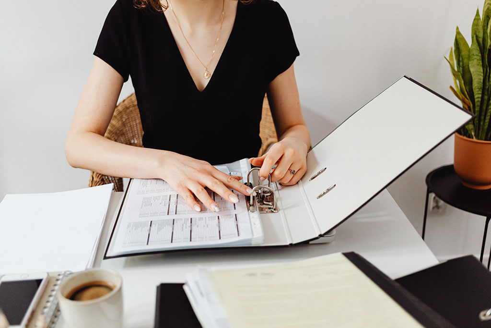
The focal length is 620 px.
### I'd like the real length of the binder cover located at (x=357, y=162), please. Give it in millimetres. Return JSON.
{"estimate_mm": 588}

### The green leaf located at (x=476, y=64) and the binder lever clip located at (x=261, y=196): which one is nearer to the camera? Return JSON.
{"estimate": "binder lever clip"}

